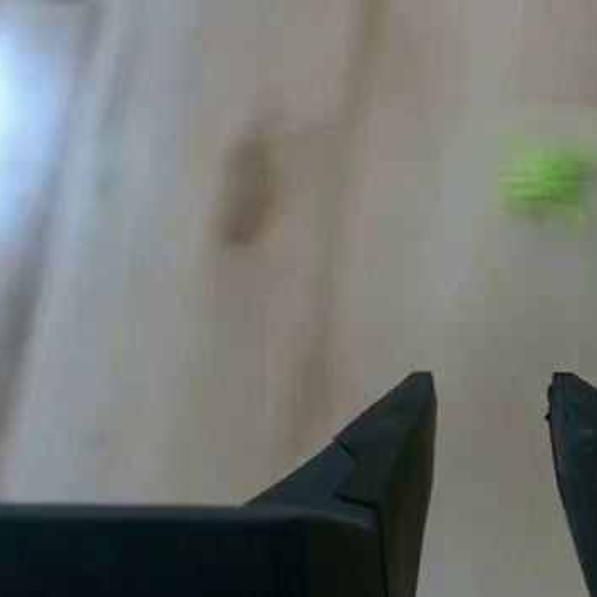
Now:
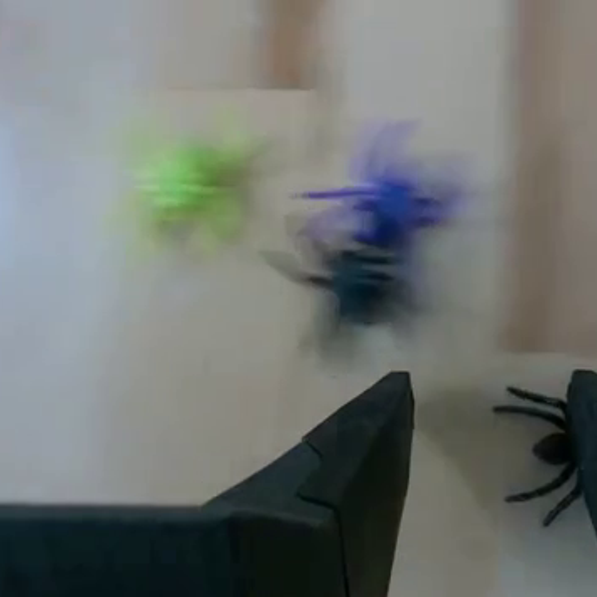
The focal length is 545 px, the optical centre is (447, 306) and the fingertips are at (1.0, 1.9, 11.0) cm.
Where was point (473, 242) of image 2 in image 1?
out of view
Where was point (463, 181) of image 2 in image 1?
out of view
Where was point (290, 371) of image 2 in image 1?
out of view
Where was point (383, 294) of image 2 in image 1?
out of view
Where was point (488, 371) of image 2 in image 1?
out of view
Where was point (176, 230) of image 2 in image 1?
[536, 218]
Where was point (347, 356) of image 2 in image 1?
out of view
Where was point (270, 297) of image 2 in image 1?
out of view
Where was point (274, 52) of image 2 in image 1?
out of view
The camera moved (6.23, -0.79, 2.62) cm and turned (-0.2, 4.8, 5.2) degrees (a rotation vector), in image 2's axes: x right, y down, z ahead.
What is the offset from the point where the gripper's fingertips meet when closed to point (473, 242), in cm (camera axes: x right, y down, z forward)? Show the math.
Match in image 1: out of view, so can't triangulate
Estimated depth ≈ 10.4 cm
Right of the camera = (x - centre x) × depth / focal length = (473 - 447) × 10.4 / 545 = 0.5 cm
Down from the camera = (y - centre y) × depth / focal length = (242 - 306) × 10.4 / 545 = -1.2 cm
Offset = (right, down, depth) - fingertips = (0.5, -1.2, 10.4) - (1.0, 1.9, 11.0) = (-0.5, -3.1, -0.6) cm
Would the fingertips close on that exact spot? no
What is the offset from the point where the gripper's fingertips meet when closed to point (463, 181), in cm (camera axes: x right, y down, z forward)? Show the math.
Match in image 1: out of view, so can't triangulate
Estimated depth ≈ 10.5 cm
Right of the camera = (x - centre x) × depth / focal length = (463 - 447) × 10.5 / 545 = 0.3 cm
Down from the camera = (y - centre y) × depth / focal length = (181 - 306) × 10.5 / 545 = -2.4 cm
Offset = (right, down, depth) - fingertips = (0.3, -2.4, 10.5) - (1.0, 1.9, 11.0) = (-0.7, -4.3, -0.5) cm
Would the fingertips close on that exact spot? no
